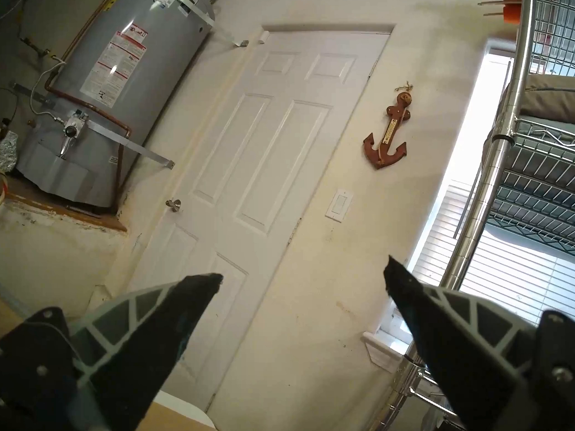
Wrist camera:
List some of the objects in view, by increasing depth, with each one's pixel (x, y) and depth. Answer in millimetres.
- brown anchor decoration: [380, 158]; 953 mm
- white light switch: [339, 206]; 994 mm
- white door: [243, 194]; 1256 mm

